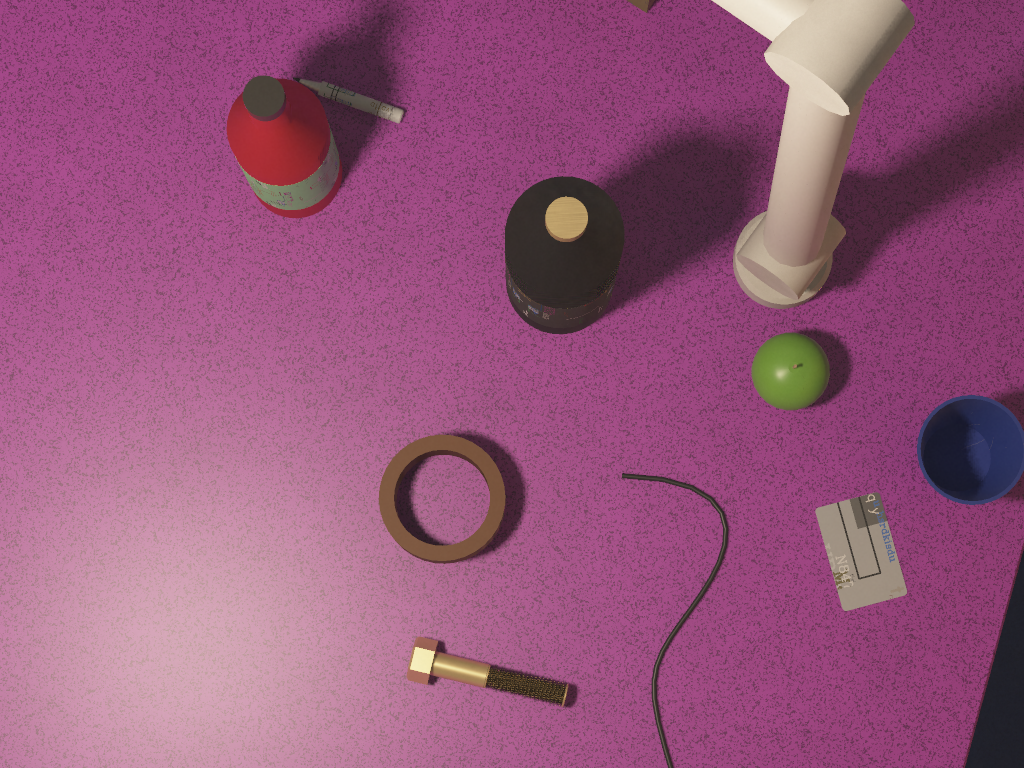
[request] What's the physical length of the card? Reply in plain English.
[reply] It comes to about 0.09 m.
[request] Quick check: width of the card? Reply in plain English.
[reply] It's about 0.05 m across.
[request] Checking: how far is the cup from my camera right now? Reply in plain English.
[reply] 2.31 m from the camera.
